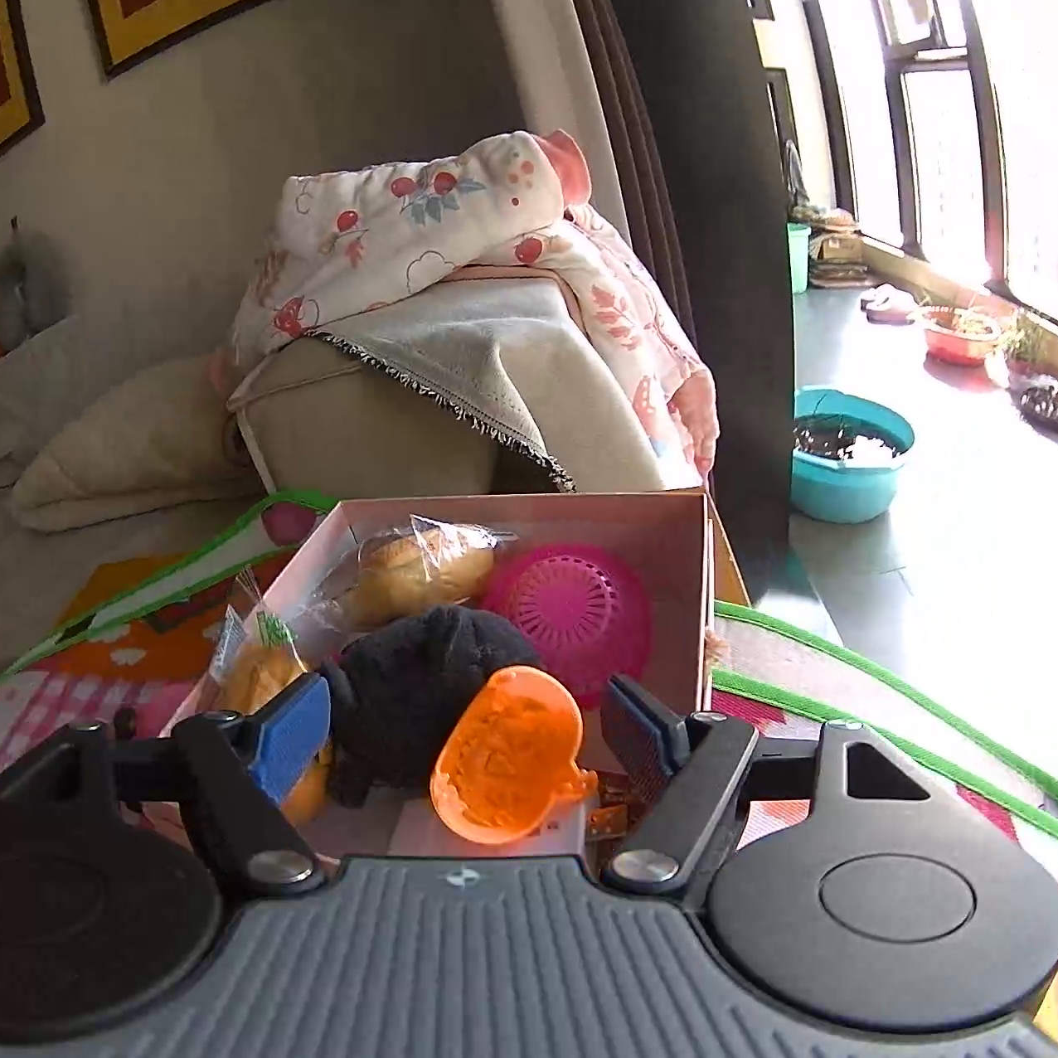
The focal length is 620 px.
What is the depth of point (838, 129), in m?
2.265
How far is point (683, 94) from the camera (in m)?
0.615
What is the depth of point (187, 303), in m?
0.960
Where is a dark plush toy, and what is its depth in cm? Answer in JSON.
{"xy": [400, 685], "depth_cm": 21.3}
